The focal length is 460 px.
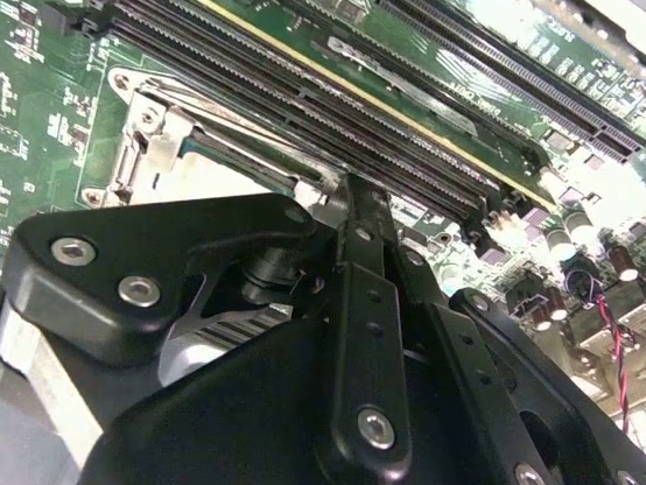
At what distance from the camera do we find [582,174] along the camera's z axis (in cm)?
15.2

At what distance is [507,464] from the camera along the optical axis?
0.218 feet

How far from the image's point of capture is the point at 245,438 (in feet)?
0.20

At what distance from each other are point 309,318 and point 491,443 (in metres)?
0.04

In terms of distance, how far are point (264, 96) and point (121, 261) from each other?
8.9 centimetres

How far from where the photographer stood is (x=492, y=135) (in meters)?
0.14

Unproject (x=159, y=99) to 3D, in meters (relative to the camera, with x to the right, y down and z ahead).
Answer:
(-0.054, -0.047, 0.151)

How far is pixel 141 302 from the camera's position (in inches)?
2.75

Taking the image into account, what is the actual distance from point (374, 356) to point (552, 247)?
11.5cm

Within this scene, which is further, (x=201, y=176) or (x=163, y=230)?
(x=201, y=176)

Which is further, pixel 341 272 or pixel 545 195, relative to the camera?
pixel 545 195

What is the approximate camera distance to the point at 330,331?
3.25 inches

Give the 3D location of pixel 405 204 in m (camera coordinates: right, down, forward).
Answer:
(0.030, -0.014, 0.170)

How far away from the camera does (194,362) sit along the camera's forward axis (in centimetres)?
23.6

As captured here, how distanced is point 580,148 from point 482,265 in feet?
0.19

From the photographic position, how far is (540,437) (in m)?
0.10

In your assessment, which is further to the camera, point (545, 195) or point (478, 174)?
point (478, 174)

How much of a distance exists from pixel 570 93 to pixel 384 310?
90 millimetres

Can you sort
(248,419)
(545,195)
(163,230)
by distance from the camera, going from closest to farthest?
(248,419) < (163,230) < (545,195)

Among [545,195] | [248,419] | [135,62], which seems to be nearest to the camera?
[248,419]

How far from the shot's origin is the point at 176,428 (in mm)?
59

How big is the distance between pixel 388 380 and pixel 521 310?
0.425 feet

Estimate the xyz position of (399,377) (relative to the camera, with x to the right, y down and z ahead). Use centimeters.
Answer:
(1.2, 2.1, 7.4)
